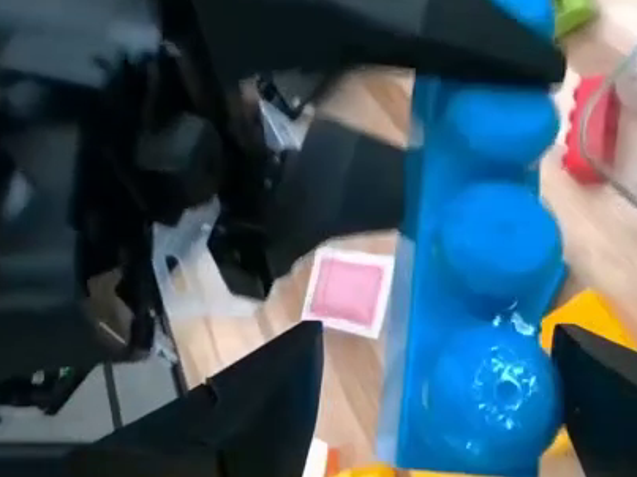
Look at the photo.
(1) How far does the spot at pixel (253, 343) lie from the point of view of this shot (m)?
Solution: Around 0.530 m.
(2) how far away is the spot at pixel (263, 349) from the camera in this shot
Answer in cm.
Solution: Close to 9.1 cm.
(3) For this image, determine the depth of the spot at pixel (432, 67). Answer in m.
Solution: 0.112 m, roughly.
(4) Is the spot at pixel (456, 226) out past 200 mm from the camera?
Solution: no
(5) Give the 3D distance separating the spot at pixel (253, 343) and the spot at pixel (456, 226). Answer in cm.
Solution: I get 45.1 cm.
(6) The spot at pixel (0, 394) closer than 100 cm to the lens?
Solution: yes
